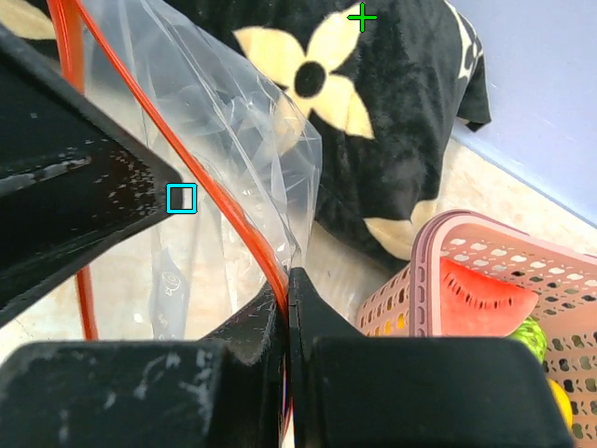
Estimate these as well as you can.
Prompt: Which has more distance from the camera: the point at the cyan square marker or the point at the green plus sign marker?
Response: The point at the green plus sign marker sits farther back.

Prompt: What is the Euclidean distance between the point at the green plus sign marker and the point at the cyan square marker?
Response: roughly 322 mm

